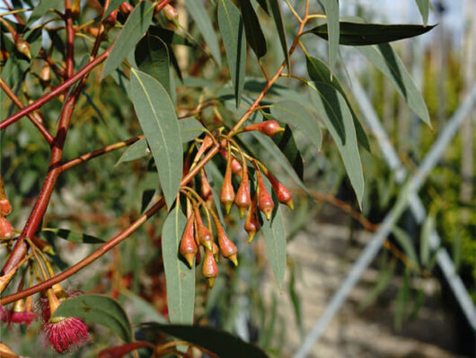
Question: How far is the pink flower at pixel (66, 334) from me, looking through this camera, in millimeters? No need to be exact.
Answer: 382

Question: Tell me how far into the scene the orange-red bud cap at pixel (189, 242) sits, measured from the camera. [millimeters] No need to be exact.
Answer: 377

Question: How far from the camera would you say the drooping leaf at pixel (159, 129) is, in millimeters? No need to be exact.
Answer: 379

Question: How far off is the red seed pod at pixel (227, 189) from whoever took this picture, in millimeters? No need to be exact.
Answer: 385

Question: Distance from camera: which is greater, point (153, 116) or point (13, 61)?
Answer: point (13, 61)

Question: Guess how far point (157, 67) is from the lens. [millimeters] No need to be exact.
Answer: 422

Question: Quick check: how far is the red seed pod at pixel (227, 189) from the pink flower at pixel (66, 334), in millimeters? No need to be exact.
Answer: 100

